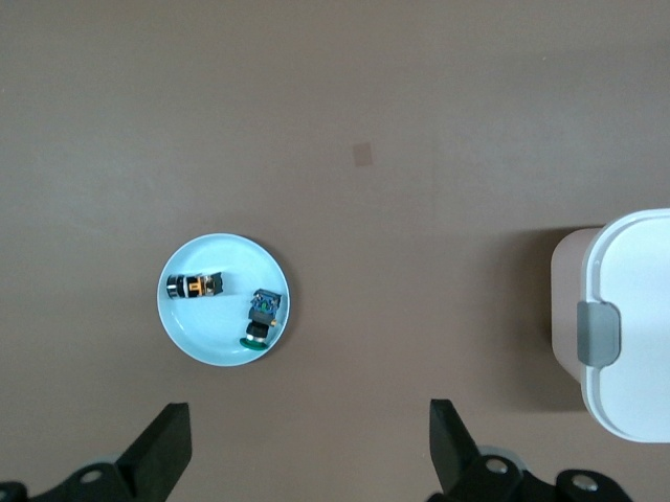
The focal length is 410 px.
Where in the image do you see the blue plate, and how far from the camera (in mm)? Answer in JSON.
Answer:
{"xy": [261, 317], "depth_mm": 542}

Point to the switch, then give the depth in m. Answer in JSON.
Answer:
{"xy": [197, 284], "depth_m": 0.541}

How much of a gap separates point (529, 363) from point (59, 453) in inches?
27.88

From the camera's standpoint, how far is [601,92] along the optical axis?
1.721 feet

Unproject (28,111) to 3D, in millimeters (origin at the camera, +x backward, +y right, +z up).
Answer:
(-569, -438, 204)

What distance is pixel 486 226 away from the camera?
0.55 m

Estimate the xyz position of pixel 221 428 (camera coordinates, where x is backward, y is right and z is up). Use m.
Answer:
(-0.594, -0.172, -0.254)

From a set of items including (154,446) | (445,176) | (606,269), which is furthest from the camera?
(445,176)

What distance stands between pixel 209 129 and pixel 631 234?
513mm

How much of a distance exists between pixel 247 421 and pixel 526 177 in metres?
0.52

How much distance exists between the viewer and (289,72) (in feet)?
1.79

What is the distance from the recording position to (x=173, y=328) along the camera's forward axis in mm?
573

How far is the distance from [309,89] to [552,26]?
326mm

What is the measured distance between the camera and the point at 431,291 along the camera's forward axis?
559 millimetres

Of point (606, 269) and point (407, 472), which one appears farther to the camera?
point (407, 472)

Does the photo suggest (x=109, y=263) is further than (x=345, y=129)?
Yes

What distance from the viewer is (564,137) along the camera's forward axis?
1.744 feet

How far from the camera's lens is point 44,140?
0.57 meters

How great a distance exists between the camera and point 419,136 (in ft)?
1.78
